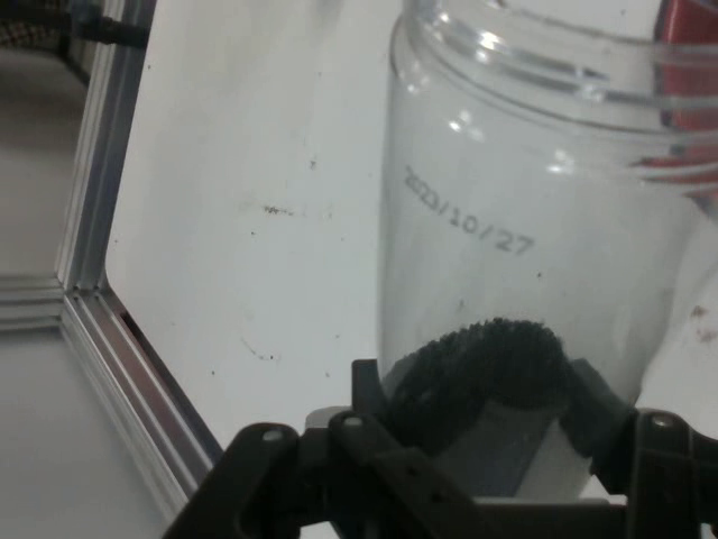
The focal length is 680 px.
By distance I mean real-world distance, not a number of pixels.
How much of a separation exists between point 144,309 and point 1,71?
5.581 feet

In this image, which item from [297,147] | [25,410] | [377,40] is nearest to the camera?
[377,40]

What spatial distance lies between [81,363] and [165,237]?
0.362 m

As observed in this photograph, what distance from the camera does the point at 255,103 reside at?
0.544m

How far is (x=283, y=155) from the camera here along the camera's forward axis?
516 millimetres

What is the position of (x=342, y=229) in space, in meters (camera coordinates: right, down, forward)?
(-0.011, -0.027, 0.464)

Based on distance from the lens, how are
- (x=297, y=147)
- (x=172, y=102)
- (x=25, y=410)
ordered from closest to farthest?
1. (x=297, y=147)
2. (x=172, y=102)
3. (x=25, y=410)

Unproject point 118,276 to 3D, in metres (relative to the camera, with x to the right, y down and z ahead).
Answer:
(-0.267, 0.008, 0.758)

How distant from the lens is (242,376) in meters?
0.565

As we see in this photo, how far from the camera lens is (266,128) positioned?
533 millimetres

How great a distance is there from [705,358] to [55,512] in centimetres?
66.8

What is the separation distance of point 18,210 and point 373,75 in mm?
1110

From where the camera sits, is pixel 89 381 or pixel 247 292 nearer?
pixel 247 292

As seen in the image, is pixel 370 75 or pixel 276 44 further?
pixel 276 44

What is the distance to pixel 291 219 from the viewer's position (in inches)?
20.07

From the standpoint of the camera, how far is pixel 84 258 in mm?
991

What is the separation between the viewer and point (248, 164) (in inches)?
21.75

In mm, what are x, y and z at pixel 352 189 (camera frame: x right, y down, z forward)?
(-4, -54, 456)

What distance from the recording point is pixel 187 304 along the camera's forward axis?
63.6cm

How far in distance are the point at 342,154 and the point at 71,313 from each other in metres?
0.666

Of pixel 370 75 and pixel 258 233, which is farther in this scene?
pixel 258 233

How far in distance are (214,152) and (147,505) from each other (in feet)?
1.363

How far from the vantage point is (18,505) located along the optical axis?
2.325 feet
